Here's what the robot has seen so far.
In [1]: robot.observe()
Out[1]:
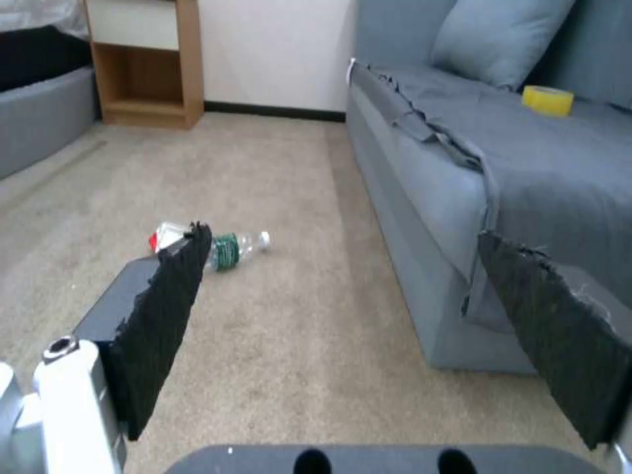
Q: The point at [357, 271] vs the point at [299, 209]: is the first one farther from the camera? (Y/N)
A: N.
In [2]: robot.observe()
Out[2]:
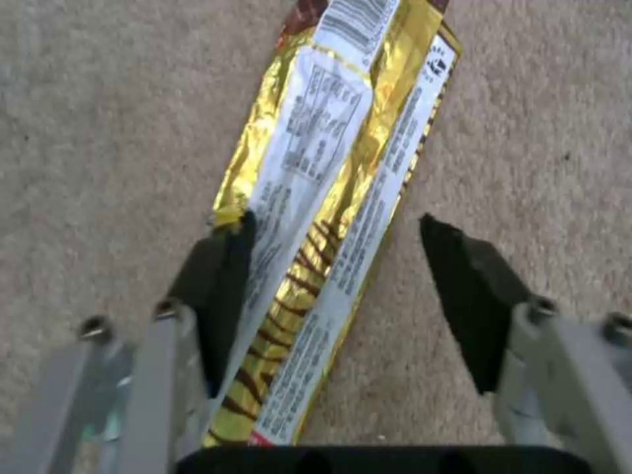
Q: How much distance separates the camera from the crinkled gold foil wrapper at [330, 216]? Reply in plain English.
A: The crinkled gold foil wrapper at [330, 216] sits about 11.7cm away.
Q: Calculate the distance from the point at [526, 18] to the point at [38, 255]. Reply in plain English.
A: Around 24.1cm, point to point.
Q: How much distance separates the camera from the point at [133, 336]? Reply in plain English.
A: 11.6cm, roughly.
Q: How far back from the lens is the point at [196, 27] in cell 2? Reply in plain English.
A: The point at [196, 27] in cell 2 sits about 13.1cm away.
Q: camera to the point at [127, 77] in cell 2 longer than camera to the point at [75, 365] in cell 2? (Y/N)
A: Y.
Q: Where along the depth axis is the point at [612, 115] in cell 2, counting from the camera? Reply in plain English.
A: Depth: 18.2cm.
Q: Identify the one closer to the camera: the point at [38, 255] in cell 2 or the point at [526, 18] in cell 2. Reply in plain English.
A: The point at [38, 255] in cell 2.
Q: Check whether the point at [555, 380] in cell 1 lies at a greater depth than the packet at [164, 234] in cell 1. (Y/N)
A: N.
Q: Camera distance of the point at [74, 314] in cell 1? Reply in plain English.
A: About 64.2cm.
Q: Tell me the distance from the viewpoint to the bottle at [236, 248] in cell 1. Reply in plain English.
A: About 78.3cm.
